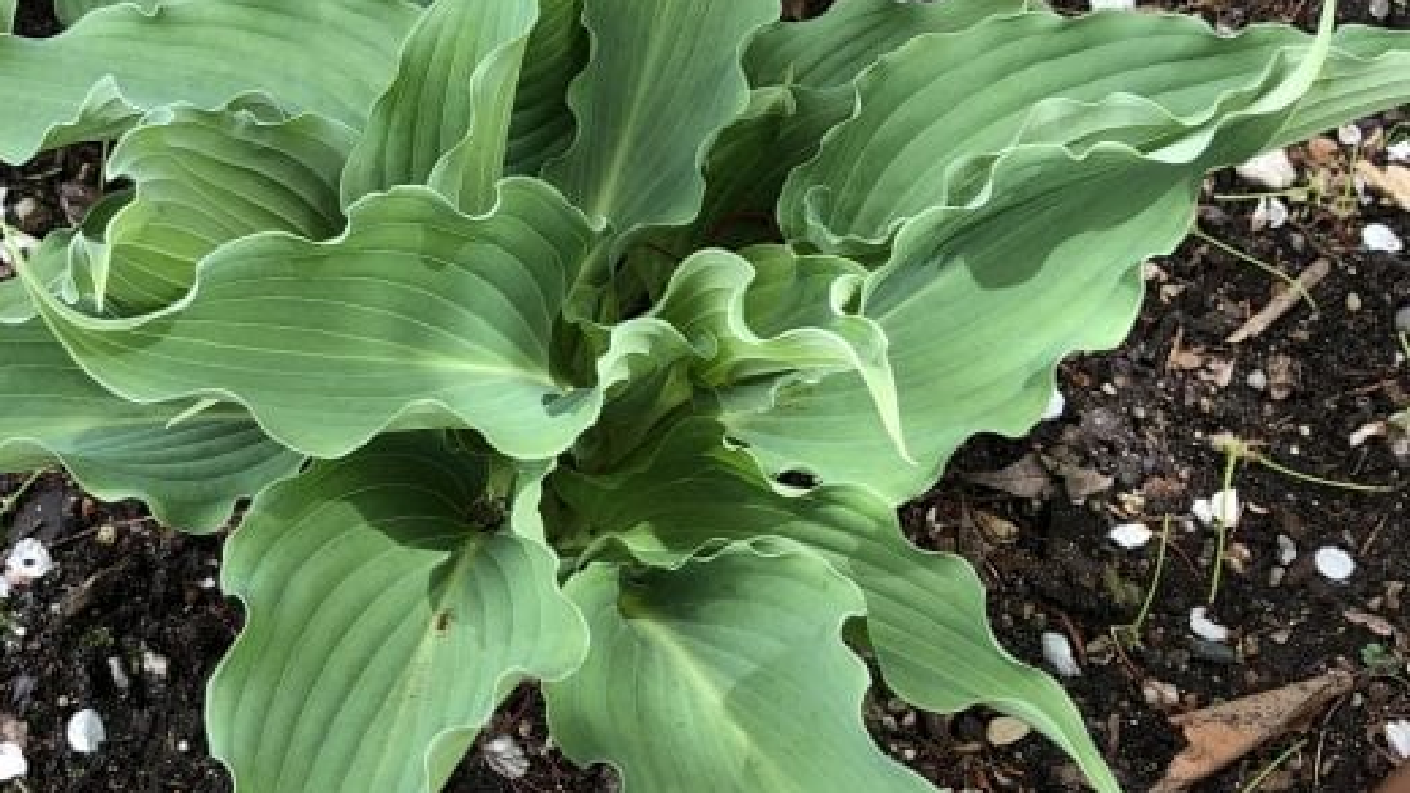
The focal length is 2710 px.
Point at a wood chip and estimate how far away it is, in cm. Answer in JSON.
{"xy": [1245, 726], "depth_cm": 61.1}
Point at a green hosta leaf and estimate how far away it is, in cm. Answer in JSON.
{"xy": [359, 680], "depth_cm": 50.3}
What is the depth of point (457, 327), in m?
0.509
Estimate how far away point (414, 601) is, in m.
0.516
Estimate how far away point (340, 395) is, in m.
0.495
